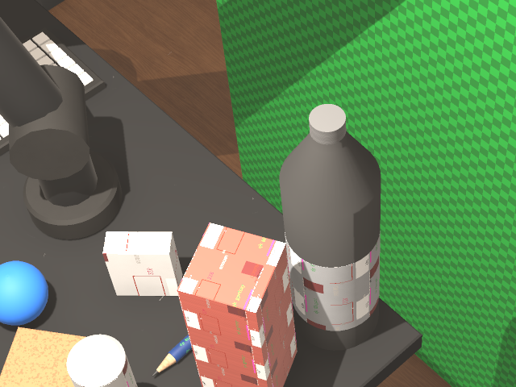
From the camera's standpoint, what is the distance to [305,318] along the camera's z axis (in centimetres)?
110.3

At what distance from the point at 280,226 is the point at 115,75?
0.312m

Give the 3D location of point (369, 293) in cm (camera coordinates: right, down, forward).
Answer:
(10.7, 9.5, 107.0)

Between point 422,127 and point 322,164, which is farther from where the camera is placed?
point 422,127

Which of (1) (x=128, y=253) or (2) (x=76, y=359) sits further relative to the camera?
(1) (x=128, y=253)

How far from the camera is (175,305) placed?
1.178 meters

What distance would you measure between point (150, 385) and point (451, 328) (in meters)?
0.858

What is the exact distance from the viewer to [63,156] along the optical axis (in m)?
1.135

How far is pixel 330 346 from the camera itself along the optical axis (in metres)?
1.125

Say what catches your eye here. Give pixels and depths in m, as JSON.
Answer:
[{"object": "box", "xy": [239, 310], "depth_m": 0.944}, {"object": "ball", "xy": [21, 293], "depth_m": 1.132}]

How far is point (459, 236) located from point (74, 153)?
2.355 feet

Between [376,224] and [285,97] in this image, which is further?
[285,97]

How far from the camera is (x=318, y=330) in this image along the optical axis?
1.105 metres

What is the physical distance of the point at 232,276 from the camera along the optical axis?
3.149 feet

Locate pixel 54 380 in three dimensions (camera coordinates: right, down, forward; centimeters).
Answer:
(-20.1, 18.4, 110.4)

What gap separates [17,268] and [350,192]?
0.391 meters

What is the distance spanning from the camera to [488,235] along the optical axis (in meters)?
1.586

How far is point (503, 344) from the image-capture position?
5.745ft
